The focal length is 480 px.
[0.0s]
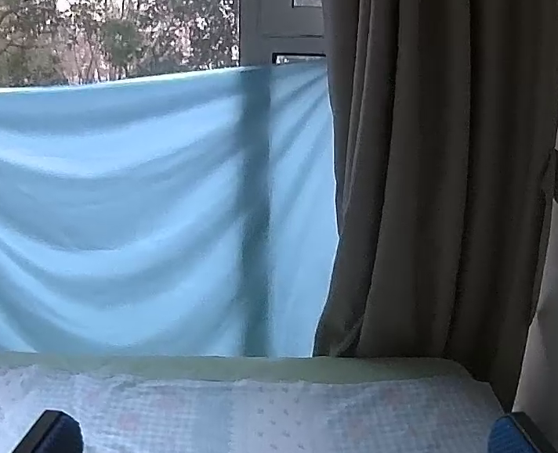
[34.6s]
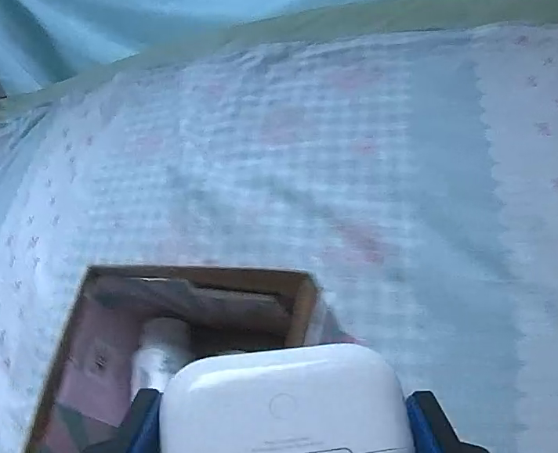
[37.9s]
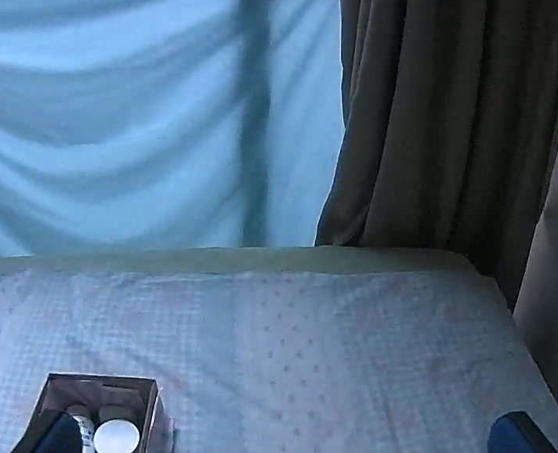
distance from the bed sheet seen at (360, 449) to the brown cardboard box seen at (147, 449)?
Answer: Going straight from the bed sheet seen at (360, 449) to the brown cardboard box seen at (147, 449) covers 29.1 centimeters.
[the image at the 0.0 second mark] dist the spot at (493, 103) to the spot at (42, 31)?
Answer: The 3D distance between the spot at (493, 103) and the spot at (42, 31) comes to 123.1 centimeters.
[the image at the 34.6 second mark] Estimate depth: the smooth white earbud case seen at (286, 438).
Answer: Along the camera's viewing axis, the smooth white earbud case seen at (286, 438) is 9.1 centimeters out.
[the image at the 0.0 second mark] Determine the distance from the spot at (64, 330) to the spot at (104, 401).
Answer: From the spot at (64, 330) to the spot at (104, 401) it is 43.9 centimeters.
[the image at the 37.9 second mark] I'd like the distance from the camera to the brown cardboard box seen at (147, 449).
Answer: The depth at the brown cardboard box seen at (147, 449) is 52.7 centimeters.
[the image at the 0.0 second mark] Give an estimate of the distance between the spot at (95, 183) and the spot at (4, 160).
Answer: Taking depth into account, the spot at (95, 183) and the spot at (4, 160) are 27.3 centimeters apart.
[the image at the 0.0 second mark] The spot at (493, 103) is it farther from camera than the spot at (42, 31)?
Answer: no
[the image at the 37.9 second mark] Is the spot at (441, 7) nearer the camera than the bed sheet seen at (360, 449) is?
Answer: no
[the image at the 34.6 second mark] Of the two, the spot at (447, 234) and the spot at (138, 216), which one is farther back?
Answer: Between the spot at (447, 234) and the spot at (138, 216), the more distant from the lens is the spot at (138, 216).
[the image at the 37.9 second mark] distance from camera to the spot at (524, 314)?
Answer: The depth of the spot at (524, 314) is 105.0 centimeters.
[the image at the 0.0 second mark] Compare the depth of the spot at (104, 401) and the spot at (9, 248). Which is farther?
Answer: Between the spot at (104, 401) and the spot at (9, 248), the greater distance from the camera belongs to the spot at (9, 248).
